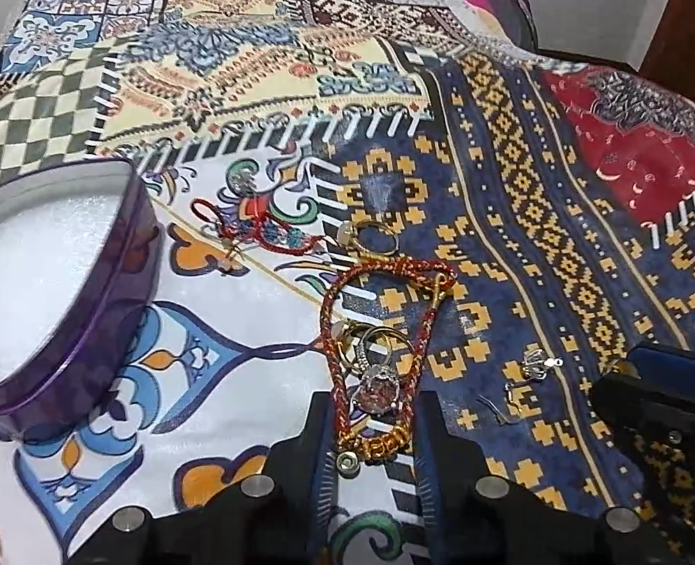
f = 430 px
Operator: Work out how far point [79, 82] is from the camera's viewpoint.
Robot: 7.5 in
Operator: How far does the camera sit from point [618, 398]?
Robot: 4.7 in
Operator: Tell me which of point [233, 168] and point [218, 408] sits nearer to the lens.
Robot: point [218, 408]
Operator: Depth reading at point [520, 378]?
Robot: 5.3 in
